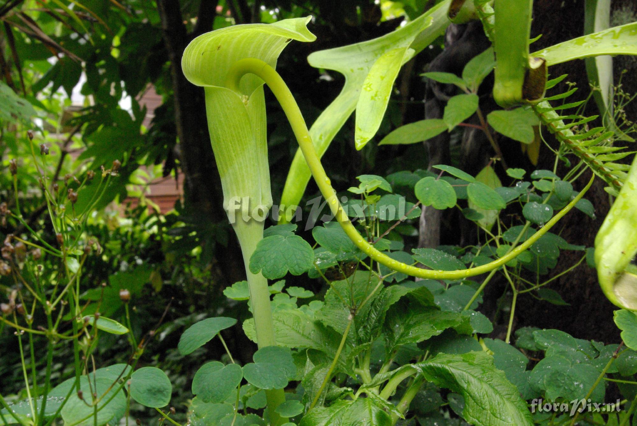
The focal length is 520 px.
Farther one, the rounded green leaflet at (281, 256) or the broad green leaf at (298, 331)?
the broad green leaf

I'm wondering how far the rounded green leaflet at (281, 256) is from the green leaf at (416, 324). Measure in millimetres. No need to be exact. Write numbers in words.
eighty millimetres

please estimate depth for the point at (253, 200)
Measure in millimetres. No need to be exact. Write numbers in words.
two hundred eighty millimetres

